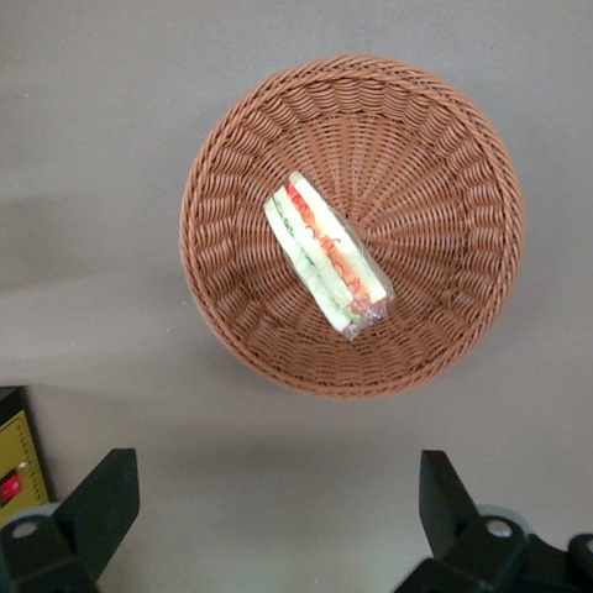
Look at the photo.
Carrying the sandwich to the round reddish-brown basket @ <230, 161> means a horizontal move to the left in the frame.
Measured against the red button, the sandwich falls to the right in the image.
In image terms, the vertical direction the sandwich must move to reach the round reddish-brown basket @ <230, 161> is up.
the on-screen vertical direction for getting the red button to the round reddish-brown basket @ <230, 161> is up
